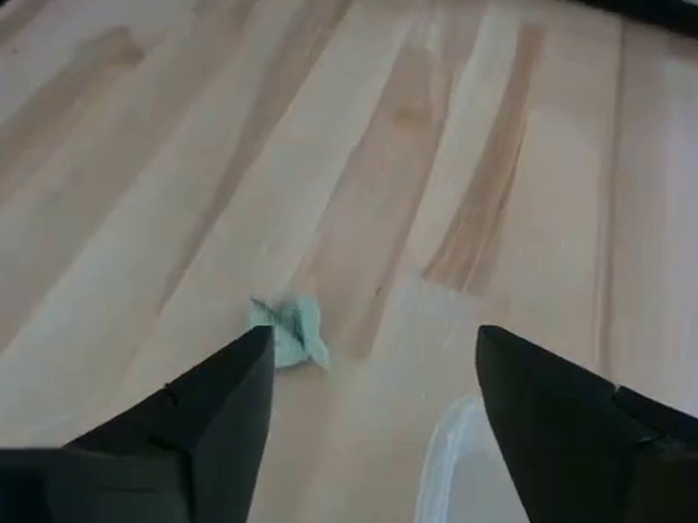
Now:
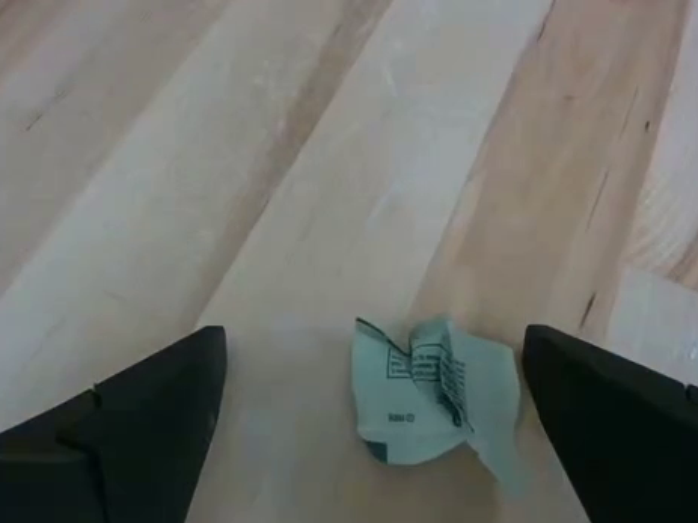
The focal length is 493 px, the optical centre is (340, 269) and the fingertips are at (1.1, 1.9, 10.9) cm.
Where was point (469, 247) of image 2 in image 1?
[316, 264]
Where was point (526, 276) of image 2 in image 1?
[346, 278]
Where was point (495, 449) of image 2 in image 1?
[324, 361]
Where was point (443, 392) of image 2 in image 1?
[297, 332]
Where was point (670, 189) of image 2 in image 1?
[425, 230]
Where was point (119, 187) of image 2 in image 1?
[112, 239]
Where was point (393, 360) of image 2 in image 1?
[271, 317]
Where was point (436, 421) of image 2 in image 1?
[292, 345]
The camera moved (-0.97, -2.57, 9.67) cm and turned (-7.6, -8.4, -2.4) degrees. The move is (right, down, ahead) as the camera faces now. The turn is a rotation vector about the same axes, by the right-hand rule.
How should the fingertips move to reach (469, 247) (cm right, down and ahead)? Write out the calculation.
Same point in image 1: (316, 264)
Lens distortion: small
Corrected for the turn = (316, 264) rotated by (7.6, 8.4, 2.4) degrees = (390, 198)
Disparity in x = 390 - 469 = -79 px
Pixels from centre = 390 - 340 = 50 px
Depth = (focal length * move right - pixels from centre * move ahead) / disparity = (493 * (-0.97) - 50 * 9.67) / (-79) = (-478.21 - 483.5) / (-79) = -961.71 / (-79) = 12.2 cm
Right of the camera = (x - centre x) * depth / focal length = (469 - 340) * 12.2 / 493 = 3.2 cm
Down from the camera = (y - centre y) * depth / focal length = (247 - 269) * 12.2 / 493 = -0.5 cm
Offset = (right, down, depth) - fingertips = (3.2, -0.5, 12.2) - (1.1, 1.9, 10.9) = (2.1, -2.4, 1.3) cm
Would the fingertips close on that exact spot? no
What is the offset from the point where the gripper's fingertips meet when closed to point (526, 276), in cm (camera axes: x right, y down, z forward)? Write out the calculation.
Same point in image 1: (346, 278)
Lens distortion: small
Corrected for the turn = (346, 278) rotated by (7.6, 8.4, 2.4) degrees = (420, 214)
Disparity in x = 420 - 526 = -106 px
Pixels from centre = 420 - 340 = 80 px
Depth = (focal length * move right - pixels from centre * move ahead) / disparity = (493 * (-0.97) - 80 * 9.67) / (-106) = (-478.21 - 773.6) / (-106) = -1251.81 / (-106) = 11.8 cm
Right of the camera = (x - centre x) * depth / focal length = (526 - 340) * 11.8 / 493 = 4.5 cm
Down from the camera = (y - centre y) * depth / focal length = (276 - 269) * 11.8 / 493 = 0.2 cm
Offset = (right, down, depth) - fingertips = (4.5, 0.2, 11.8) - (1.1, 1.9, 10.9) = (3.4, -1.7, 0.9) cm
Would the fingertips close on that exact spot? maybe
